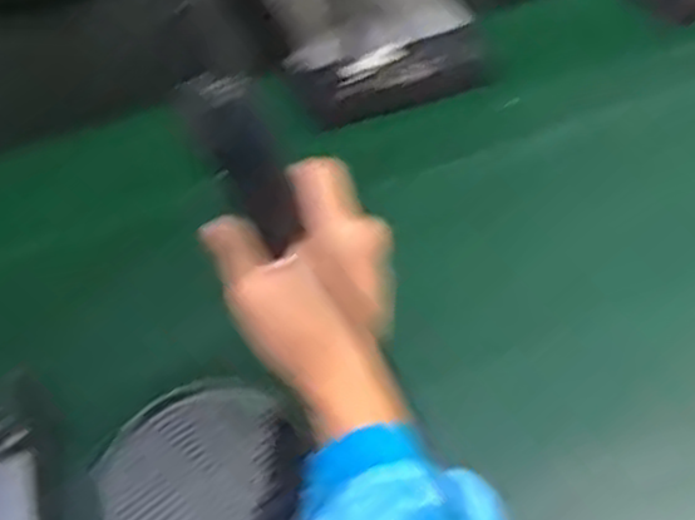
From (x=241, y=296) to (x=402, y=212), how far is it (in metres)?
0.227

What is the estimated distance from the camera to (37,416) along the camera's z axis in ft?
1.716

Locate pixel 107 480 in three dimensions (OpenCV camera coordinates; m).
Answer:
(-0.134, 0.123, 0.512)

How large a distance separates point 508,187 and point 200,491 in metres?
0.310

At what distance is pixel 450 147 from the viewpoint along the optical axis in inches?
26.82

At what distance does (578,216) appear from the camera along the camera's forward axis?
0.655 metres

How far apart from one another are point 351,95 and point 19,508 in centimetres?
38.1

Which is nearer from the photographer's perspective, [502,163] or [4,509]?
[4,509]

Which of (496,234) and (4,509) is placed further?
(496,234)

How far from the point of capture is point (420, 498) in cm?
40.4

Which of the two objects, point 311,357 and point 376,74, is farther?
point 376,74

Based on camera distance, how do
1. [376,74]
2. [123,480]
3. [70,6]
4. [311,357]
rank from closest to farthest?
1. [311,357]
2. [123,480]
3. [376,74]
4. [70,6]

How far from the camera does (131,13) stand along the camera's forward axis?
2.916ft

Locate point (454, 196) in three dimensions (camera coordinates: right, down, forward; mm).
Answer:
(77, -46, 666)

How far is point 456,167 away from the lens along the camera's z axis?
2.217 feet

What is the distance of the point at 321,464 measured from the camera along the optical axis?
0.441 meters

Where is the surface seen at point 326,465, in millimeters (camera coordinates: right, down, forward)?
(-10, 98, 438)

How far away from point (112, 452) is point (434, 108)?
0.350 metres

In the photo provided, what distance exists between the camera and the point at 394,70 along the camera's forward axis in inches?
27.97

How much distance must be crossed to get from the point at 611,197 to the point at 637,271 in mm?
59

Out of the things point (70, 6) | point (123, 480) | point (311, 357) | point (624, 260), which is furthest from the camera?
point (70, 6)

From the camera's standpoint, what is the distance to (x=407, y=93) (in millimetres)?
706

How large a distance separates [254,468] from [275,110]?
0.295 metres
